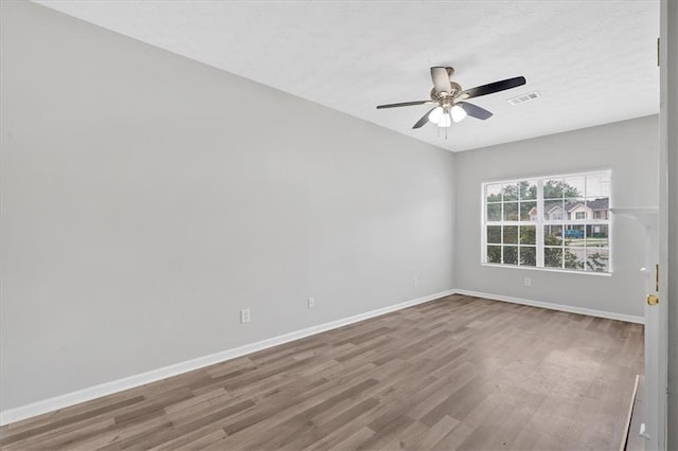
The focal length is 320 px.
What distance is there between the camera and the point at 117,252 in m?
2.40

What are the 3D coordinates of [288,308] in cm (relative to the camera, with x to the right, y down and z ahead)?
(-55, 91, 347)

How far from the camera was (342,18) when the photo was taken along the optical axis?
2260 mm

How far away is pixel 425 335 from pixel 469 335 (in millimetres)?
511

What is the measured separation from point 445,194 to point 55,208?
5.35 metres

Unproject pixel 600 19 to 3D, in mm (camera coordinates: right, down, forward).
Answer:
(1837, -1450, 2225)

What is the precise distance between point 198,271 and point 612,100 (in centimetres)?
475

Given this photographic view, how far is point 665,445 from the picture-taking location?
76cm

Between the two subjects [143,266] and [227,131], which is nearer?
[143,266]

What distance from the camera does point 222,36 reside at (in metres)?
2.48

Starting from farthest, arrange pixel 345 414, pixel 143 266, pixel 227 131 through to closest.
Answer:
pixel 227 131
pixel 143 266
pixel 345 414

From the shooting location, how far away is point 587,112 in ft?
12.9

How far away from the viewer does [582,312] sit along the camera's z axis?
4.55 metres

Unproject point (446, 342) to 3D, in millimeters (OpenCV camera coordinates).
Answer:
(1156, 1258, 3398)

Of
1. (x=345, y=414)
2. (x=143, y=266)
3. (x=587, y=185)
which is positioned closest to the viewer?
(x=345, y=414)

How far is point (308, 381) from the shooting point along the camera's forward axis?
2.54 metres

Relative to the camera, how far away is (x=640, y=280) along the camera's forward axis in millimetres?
4098

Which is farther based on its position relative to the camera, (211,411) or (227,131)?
(227,131)

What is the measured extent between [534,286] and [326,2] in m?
4.97

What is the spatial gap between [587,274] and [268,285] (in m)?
4.48

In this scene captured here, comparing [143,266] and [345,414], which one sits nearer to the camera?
[345,414]

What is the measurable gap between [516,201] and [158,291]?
211 inches

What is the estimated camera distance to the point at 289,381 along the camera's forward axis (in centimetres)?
254
